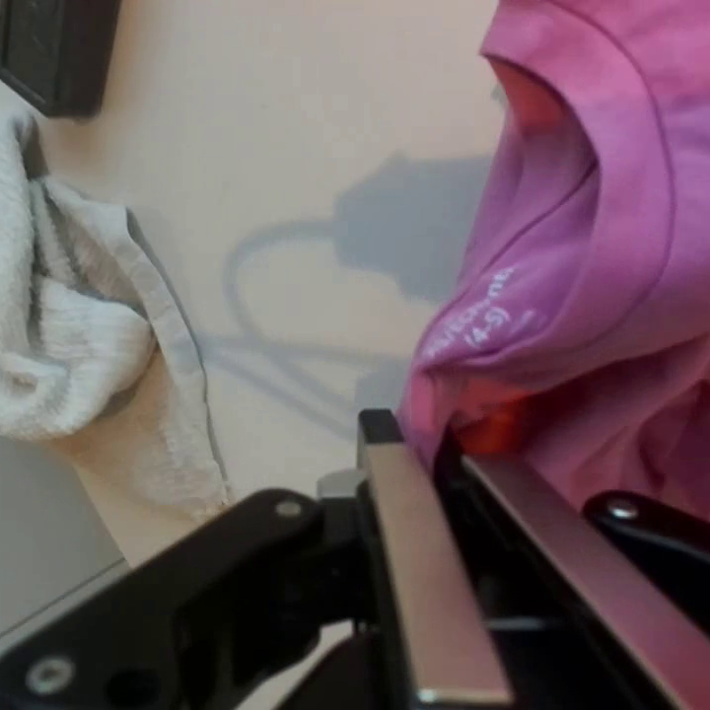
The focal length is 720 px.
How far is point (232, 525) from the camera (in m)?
0.113
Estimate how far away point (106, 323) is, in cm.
36.8
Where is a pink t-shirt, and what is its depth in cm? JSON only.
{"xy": [670, 309], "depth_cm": 12.5}
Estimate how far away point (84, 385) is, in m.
0.369
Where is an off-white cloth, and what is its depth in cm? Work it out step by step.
Pixel: (69, 353)
Edges: (3, 117), (103, 474)
Size in the image = √((103 - 3)² + (474 - 117)²) = 371 px
Real size ≈ 20.5 cm
Distance = focal length × real size / size in the image = 720 × 20.5 / 371 = 39.8 cm
